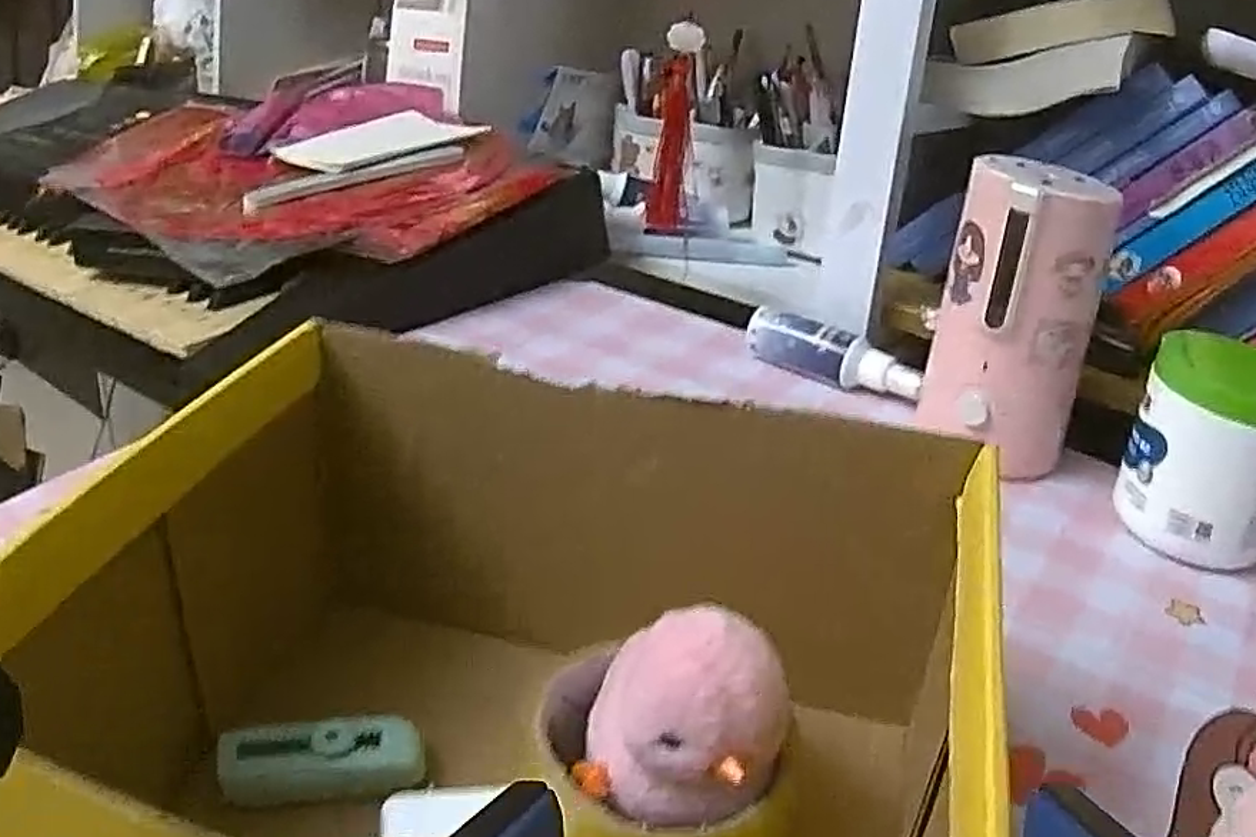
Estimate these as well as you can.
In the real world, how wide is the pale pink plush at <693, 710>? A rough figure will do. 0.05 metres.
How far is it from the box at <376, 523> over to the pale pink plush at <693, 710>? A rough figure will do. 0.17 metres.
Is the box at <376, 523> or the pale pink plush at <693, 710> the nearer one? The pale pink plush.
